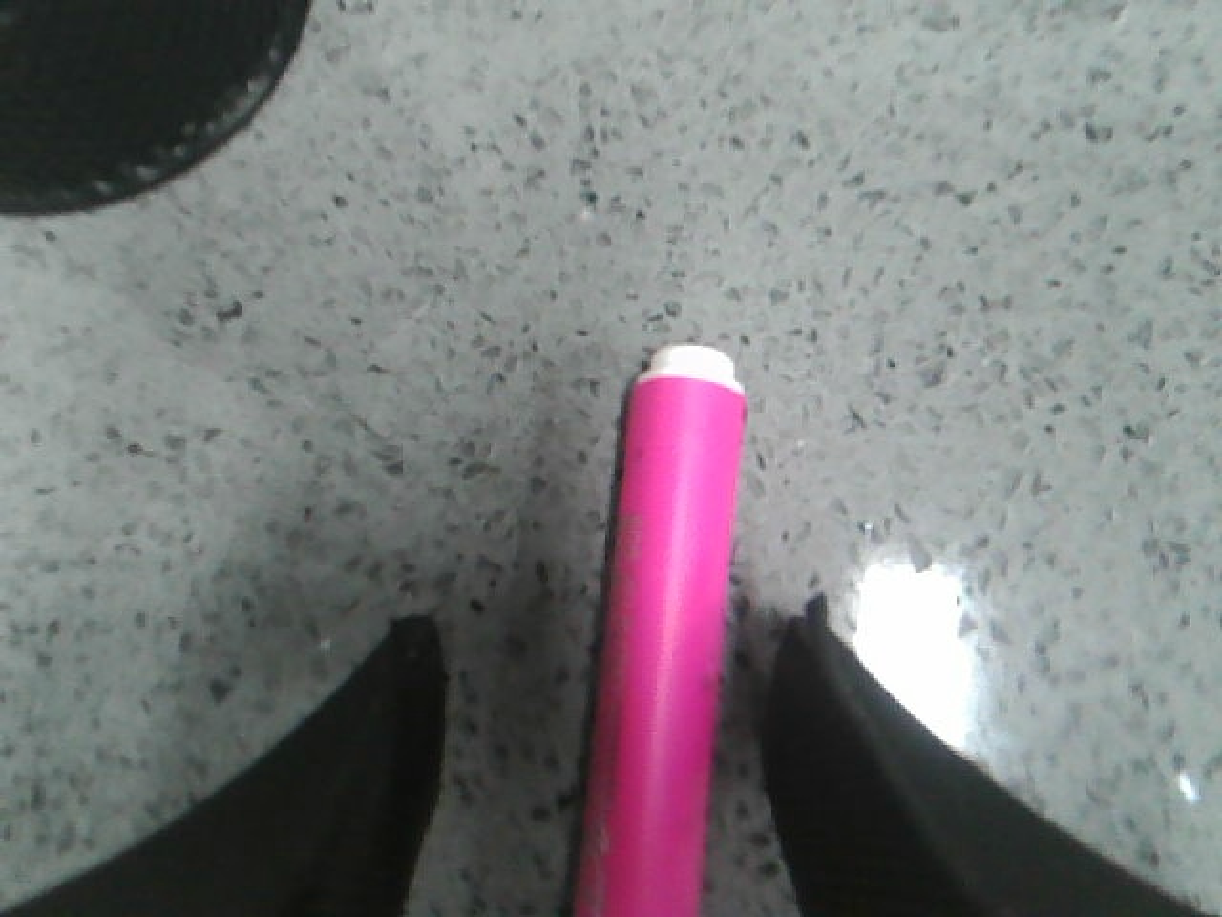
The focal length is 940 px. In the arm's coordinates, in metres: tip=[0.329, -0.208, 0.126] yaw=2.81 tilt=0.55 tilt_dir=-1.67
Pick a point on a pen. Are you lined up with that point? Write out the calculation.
Pen: pixel (669, 650)
Going straight down, the gripper lands at: (611, 685)
Gap right in the picture ≈ 0.008 m
Gap up in the picture ≈ 0.005 m
Picture right, in the arm's axes = (cos(yaw), sin(yaw)) = (cos(2.81), sin(2.81)) = (-0.946, 0.326)
Picture up, in the arm's axes = (-sin(yaw), cos(yaw)) = (-0.326, -0.946)
Move = gap right × picture right + gap up × picture up = 0.008 × (-0.946, 0.326) + 0.005 × (-0.326, -0.946) = (-0.009, -0.002) m
Target = tip + move = (0.329, -0.208) + (-0.009, -0.002) = (0.320, -0.210) m
Distance to move = √((-0.009)² + (-0.002)²) = 0.009 m
Lined up (within 0.02 m)? 0.009 < 0.02, so yes
